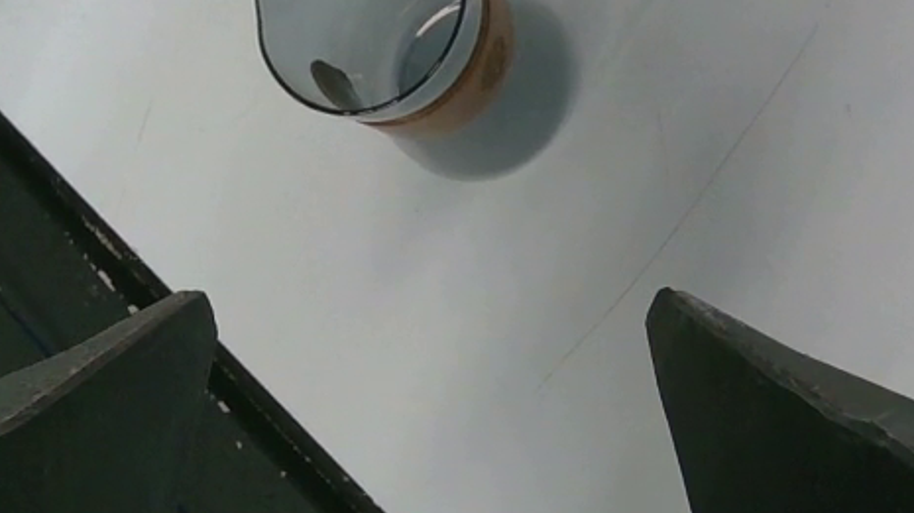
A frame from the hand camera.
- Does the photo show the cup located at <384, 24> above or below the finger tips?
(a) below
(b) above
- (b)
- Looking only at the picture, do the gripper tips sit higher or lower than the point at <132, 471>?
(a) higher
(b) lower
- (a)
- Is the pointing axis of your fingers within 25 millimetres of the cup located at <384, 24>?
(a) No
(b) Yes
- (a)
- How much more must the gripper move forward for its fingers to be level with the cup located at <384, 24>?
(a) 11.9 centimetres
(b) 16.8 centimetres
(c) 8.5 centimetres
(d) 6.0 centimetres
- (b)
